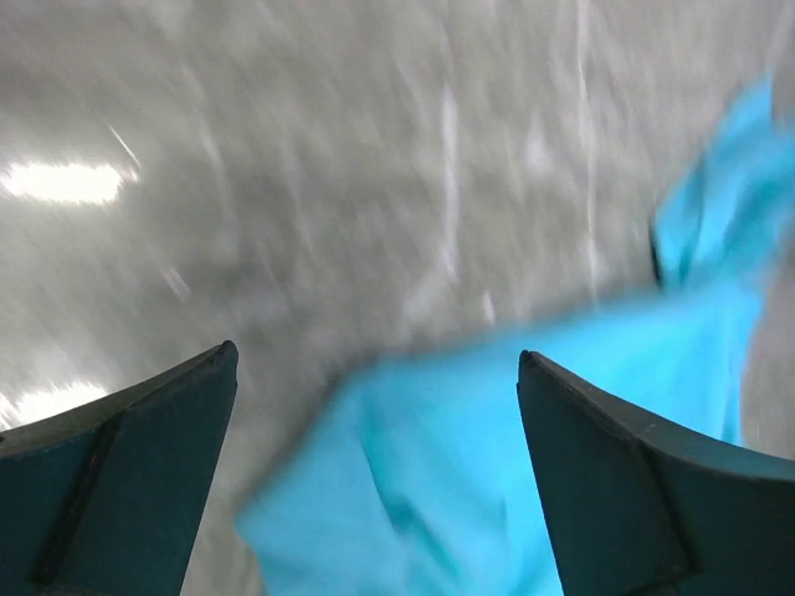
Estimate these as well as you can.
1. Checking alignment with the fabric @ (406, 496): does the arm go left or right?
right
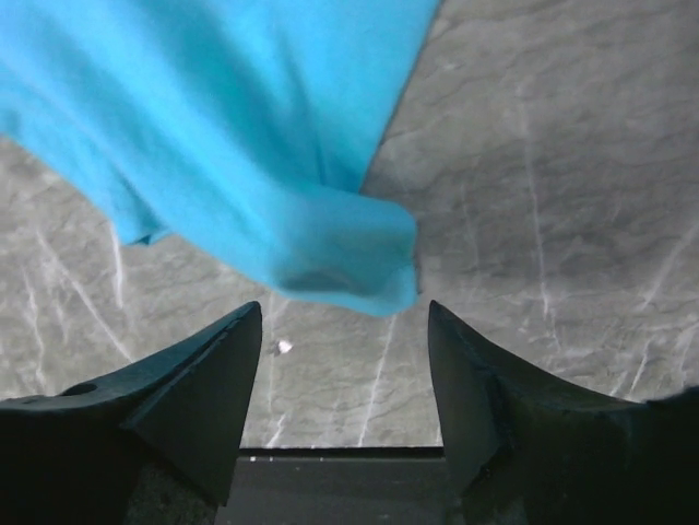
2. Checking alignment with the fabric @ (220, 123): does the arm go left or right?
left
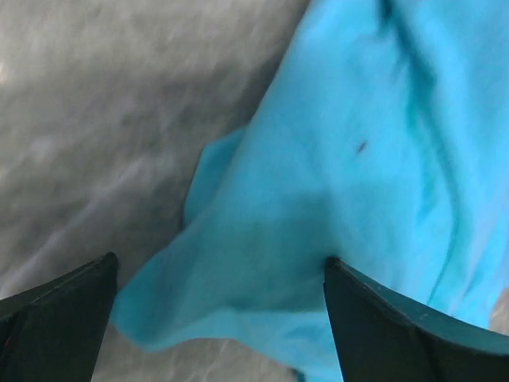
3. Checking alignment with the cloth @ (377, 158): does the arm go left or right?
right
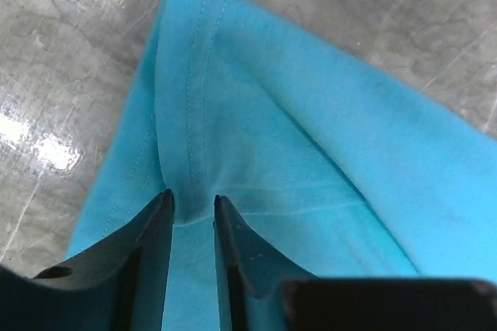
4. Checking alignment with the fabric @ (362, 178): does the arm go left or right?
right
